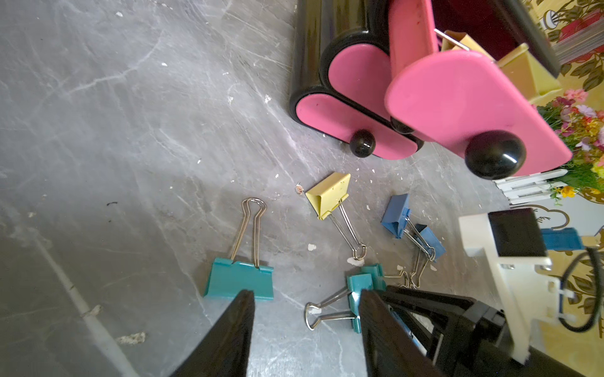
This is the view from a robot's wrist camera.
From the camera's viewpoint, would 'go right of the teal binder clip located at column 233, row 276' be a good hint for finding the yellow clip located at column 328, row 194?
yes
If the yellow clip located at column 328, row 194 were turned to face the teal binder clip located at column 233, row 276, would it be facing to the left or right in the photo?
left
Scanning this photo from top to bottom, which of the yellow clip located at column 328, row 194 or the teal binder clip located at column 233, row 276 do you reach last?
the teal binder clip
